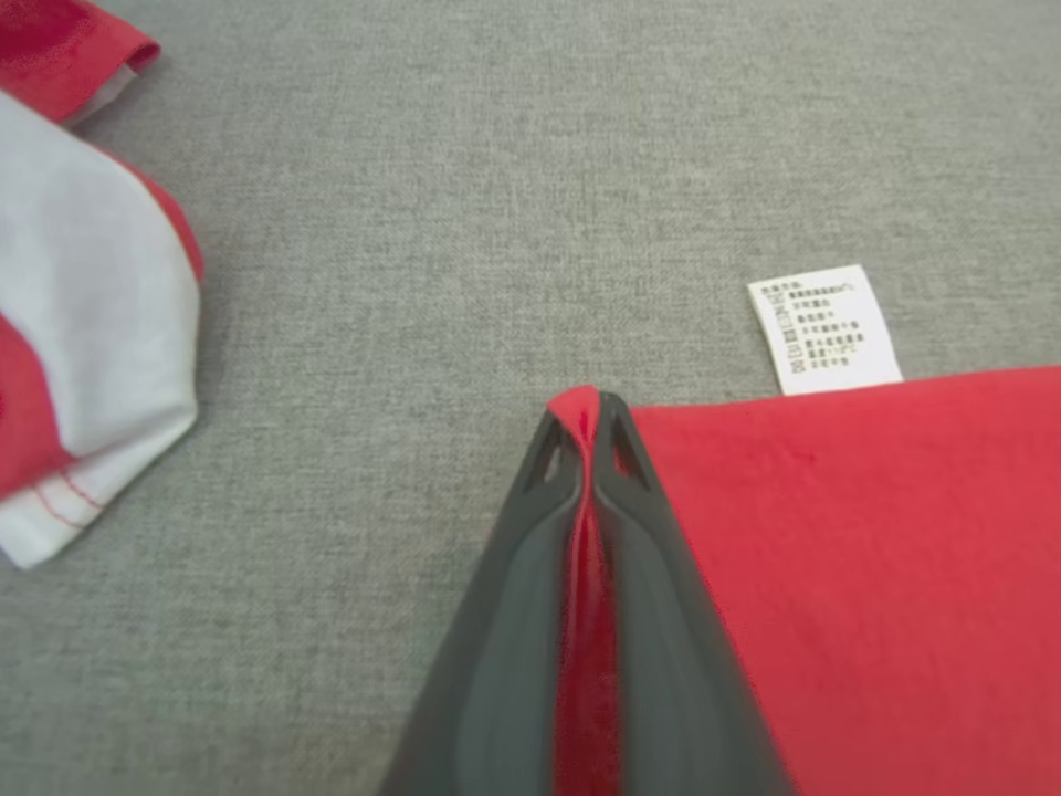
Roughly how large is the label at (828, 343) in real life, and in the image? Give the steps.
Physical size ~ 2.7 cm
Opposite edges: (806, 272), (843, 388)
Apparent size = sqrt((843 - 806)**2 + (388 - 272)**2) = 122 px
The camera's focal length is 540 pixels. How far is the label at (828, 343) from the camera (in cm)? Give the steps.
Distance = focal length * physical size / apparent size = 540 * 2.7 / 122 = 12.0 cm
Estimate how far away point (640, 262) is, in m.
0.121
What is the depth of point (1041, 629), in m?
0.093
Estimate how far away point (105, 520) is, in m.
0.102
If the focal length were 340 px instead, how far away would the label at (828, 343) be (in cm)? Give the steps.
Distance = focal length * physical size / apparent size = 340 * 2.7 / 122 = 7.5 cm
